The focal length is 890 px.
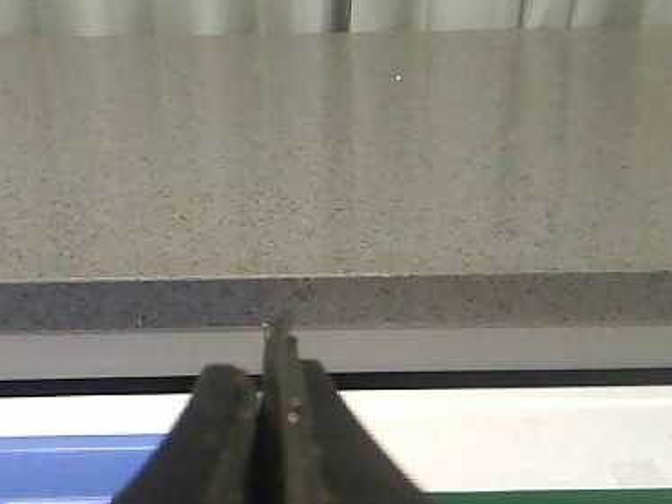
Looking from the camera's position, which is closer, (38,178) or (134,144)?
(38,178)

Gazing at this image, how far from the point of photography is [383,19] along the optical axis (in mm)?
1198

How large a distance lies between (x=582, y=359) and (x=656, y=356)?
0.169 feet

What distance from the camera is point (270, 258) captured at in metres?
0.62

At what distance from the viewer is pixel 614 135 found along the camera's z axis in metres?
0.84

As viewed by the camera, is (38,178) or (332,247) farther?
(38,178)

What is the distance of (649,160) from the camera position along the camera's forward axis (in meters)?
0.78

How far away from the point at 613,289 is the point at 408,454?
6.93 inches

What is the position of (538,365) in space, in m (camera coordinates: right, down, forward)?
(0.143, 0.080, 0.651)

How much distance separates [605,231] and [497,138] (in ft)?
0.65

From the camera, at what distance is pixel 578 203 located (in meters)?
0.70

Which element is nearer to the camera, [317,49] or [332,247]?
[332,247]

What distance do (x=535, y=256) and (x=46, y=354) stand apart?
34.7cm

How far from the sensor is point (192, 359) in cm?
62.6

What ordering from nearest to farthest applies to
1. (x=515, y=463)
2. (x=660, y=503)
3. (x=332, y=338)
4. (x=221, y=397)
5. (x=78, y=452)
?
(x=221, y=397) < (x=660, y=503) < (x=78, y=452) < (x=515, y=463) < (x=332, y=338)

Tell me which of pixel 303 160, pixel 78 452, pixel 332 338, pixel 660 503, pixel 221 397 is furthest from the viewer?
pixel 303 160

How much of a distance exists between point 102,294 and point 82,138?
0.28 metres

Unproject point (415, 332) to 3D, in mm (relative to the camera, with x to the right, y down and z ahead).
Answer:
(55, 56, 627)

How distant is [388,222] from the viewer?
26.44 inches

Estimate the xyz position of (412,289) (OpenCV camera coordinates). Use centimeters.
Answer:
(5.1, 2.5, 60.4)

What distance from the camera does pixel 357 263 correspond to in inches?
24.10

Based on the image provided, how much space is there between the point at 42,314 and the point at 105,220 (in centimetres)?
9.9

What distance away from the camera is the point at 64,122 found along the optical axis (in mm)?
854
